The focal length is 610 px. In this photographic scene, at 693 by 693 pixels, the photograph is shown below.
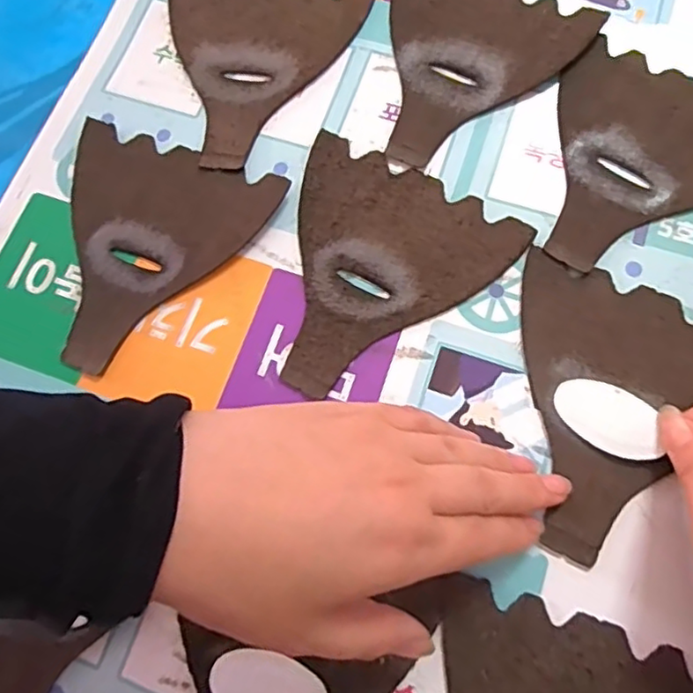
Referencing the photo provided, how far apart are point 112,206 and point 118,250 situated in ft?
0.078

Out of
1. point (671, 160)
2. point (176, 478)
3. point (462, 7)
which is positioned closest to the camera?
point (176, 478)

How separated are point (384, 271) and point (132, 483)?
0.546 ft

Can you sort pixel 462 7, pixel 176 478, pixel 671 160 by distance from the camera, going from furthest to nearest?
pixel 462 7 → pixel 671 160 → pixel 176 478

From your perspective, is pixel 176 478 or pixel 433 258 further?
pixel 433 258

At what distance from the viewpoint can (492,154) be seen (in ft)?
1.015

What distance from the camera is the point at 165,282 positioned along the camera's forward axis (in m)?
0.318

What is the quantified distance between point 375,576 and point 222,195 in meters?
0.206

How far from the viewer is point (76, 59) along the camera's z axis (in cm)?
35.4

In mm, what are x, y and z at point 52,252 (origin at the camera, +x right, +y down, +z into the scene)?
(-153, -51, 329)

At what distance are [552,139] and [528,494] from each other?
0.178m

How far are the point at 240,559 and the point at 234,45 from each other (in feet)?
0.911

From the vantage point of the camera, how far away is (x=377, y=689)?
276 millimetres

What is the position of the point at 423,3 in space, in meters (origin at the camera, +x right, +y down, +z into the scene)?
(0.045, -0.197, 0.326)

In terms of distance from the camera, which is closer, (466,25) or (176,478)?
(176,478)

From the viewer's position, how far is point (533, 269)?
295mm

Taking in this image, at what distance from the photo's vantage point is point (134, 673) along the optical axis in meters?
0.290

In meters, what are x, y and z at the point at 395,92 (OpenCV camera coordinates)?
(0.028, -0.141, 0.322)

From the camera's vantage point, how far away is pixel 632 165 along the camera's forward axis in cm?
29.4

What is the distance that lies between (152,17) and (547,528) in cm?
34.9

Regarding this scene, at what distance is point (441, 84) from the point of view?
31.8 centimetres

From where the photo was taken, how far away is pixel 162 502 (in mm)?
180
